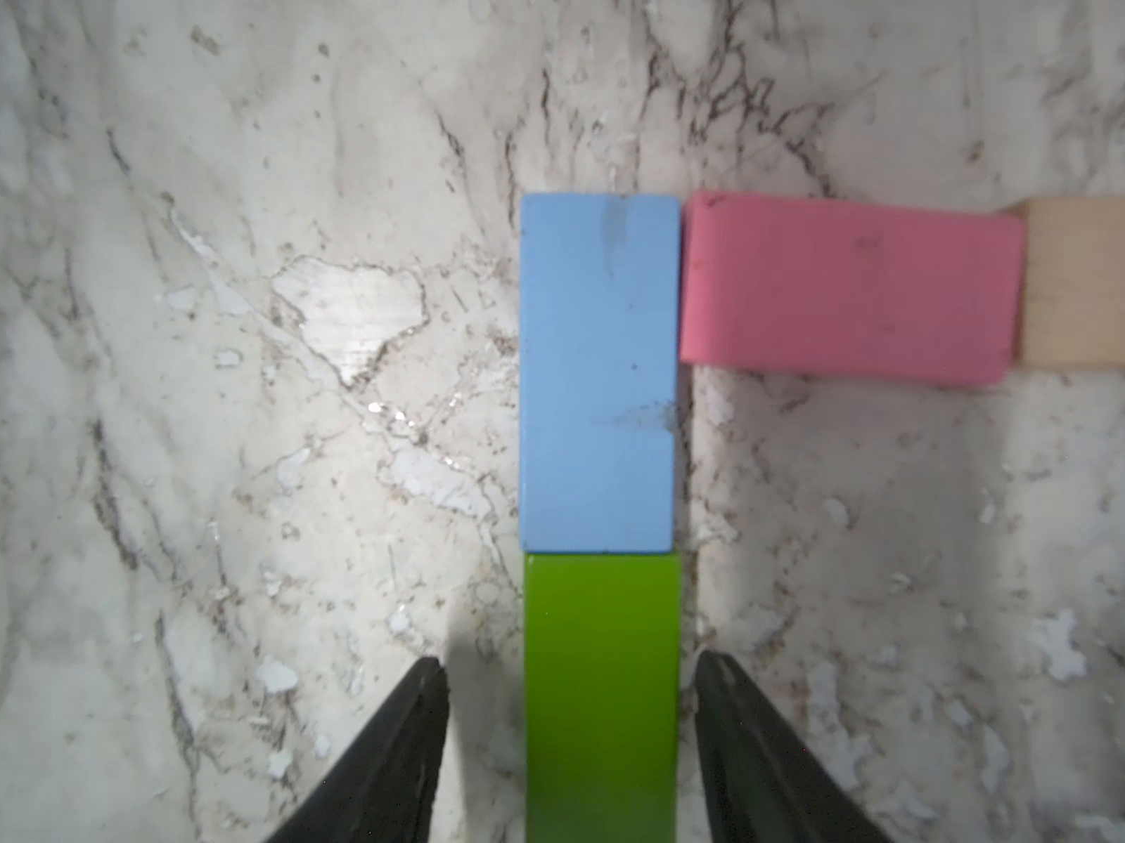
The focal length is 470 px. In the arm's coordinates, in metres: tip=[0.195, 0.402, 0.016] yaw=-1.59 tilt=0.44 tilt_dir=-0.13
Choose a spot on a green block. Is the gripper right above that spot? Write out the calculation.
Green block: at (602, 604)
Spot straight below the gripper: (564, 688)
Offset right in the image ≈ 0.007 m
Offset up in the image ≈ 0.019 m
Image right, in the arm's axes = (cos(yaw), sin(yaw)) = (cos(-1.59), sin(-1.59)) = (-0.019, -1.000)
Image up, in the arm's axes = (-sin(yaw), cos(yaw)) = (1.000, -0.019)
Move = offset right × image right + offset up × image up = 0.007 × (-0.019, -1.000) + 0.019 × (1.000, -0.019) = (0.019, -0.007) m
Target = tip + move = (0.195, 0.402) + (0.019, -0.007) = (0.214, 0.395) m
Length of the move = √(0.019² + (-0.007)²) = 0.02025 m
Lined up (within 0.02 m)? 0.02025 ≥ 0.02, so no
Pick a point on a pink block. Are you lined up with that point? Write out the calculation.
Pink block: at (822, 285)
Spot straight below the gripper: (564, 688)
Offset right in the image ≈ 0.047 m
Offset up in the image ≈ 0.074 m
Image right, in the arm's axes = (cos(yaw), sin(yaw)) = (cos(-1.59), sin(-1.59)) = (-0.019, -1.000)
Image up, in the arm's axes = (-sin(yaw), cos(yaw)) = (1.000, -0.019)
Move = offset right × image right + offset up × image up = 0.047 × (-0.019, -1.000) + 0.074 × (1.000, -0.019) = (0.073, -0.048) m
Target = tip + move = (0.195, 0.402) + (0.073, -0.048) = (0.268, 0.354) m
Length of the move = √(0.073² + (-0.048)²) = 0.087 m
Lined up (within 0.02 m)? 0.087 ≥ 0.02, so no
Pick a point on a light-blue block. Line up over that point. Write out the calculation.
Light-blue block: at (597, 244)
Spot straight below the gripper: (564, 688)
Offset right in the image ≈ 0.005 m
Offset up in the image ≈ 0.080 m
Image right, in the arm's axes = (cos(yaw), sin(yaw)) = (cos(-1.59), sin(-1.59)) = (-0.019, -1.000)
Image up, in the arm's axes = (-sin(yaw), cos(yaw)) = (1.000, -0.019)
Move = offset right × image right + offset up × image up = 0.005 × (-0.019, -1.000) + 0.080 × (1.000, -0.019) = (0.080, -0.007) m
Target = tip + move = (0.195, 0.402) + (0.080, -0.007) = (0.275, 0.395) m
Length of the move = √(0.080² + (-0.007)²) = 0.080 m
Lined up to begin with (within 0.02 m)? 0.080 ≥ 0.02, so no
